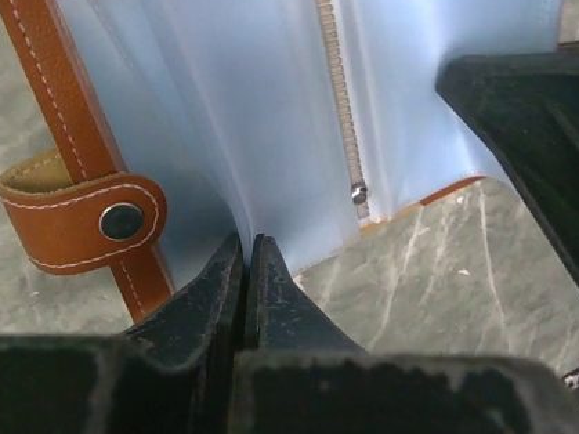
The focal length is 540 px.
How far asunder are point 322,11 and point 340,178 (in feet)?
0.161

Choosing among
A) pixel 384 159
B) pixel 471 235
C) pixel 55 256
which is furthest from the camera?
pixel 471 235

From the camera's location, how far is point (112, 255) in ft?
0.398

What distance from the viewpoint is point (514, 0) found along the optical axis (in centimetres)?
15.1

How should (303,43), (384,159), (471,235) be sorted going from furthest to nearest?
(471,235) > (384,159) > (303,43)

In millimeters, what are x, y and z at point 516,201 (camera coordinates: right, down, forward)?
(87, -6, 210)

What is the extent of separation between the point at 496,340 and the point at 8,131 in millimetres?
207

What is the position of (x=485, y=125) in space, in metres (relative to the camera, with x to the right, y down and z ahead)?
(0.057, -0.027, 0.156)

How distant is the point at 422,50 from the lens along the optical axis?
0.158m

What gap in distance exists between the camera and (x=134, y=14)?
120mm

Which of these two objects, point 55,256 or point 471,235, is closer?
point 55,256

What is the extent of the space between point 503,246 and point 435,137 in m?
0.067

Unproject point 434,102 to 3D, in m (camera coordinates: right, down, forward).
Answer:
(0.046, -0.036, 0.169)

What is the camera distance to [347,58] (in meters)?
0.148

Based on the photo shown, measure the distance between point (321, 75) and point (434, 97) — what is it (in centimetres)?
4.3

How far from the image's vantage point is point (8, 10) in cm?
11.3

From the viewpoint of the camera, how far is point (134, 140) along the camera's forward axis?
0.131 metres

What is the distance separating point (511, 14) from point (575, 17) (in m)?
0.049

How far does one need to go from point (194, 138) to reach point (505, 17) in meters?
0.097

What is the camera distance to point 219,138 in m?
0.136

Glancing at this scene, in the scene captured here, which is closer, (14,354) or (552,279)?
(14,354)

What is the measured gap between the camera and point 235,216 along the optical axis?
0.145 m

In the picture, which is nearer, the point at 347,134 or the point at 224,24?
the point at 224,24
